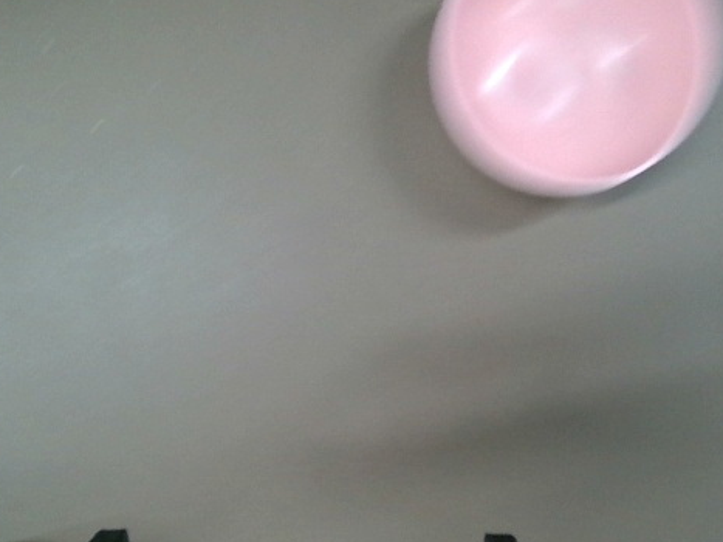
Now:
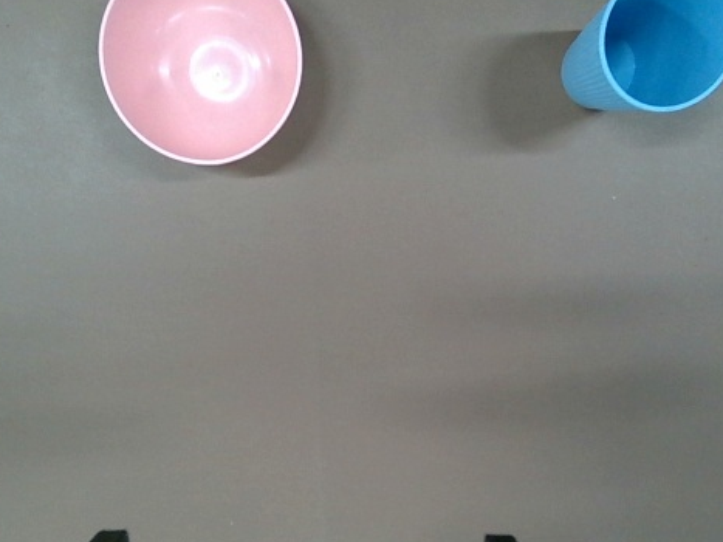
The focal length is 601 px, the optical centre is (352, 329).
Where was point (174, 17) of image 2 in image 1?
[493, 27]
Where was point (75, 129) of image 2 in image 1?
[366, 195]
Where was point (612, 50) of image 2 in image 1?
out of view
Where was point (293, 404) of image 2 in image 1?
[694, 496]
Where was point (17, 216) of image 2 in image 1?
[304, 320]
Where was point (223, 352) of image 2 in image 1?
[592, 444]
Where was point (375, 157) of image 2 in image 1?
out of view
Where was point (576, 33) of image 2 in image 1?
out of view
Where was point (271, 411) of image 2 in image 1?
[666, 510]
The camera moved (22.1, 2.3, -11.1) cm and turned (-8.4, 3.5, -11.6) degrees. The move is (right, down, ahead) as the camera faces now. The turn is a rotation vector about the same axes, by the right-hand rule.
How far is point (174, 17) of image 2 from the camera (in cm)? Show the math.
Match in image 1: (493, 27)
Lens distortion: small
With the camera's turn undone = (493, 27) rotated by (8.4, -3.5, 11.6) degrees = (536, -51)
Parallax in x = 536 - 174 = 362 px
Pixels from centre = 536 - 352 = 184 px
Depth = (focal length × move right - pixels from centre × move ahead) / parallax = (601 × 22.1 - 184 × (-11.1)) / 362 = (13282.1 - (-2042.4)) / 362 = 15324.5 / 362 = 42.3 cm
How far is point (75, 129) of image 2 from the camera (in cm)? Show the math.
Match in image 1: (366, 195)
Lens distortion: small
With the camera's turn undone = (366, 195) rotated by (8.4, -3.5, 11.6) degrees = (366, 102)
Parallax in x = 366 - 75 = 291 px
Pixels from centre = 366 - 352 = 14 px
Depth = (focal length × move right - pixels from centre × move ahead) / parallax = (601 × 22.1 - 14 × (-11.1)) / 291 = (13282.1 - (-155.4)) / 291 = 13437.5 / 291 = 46.2 cm
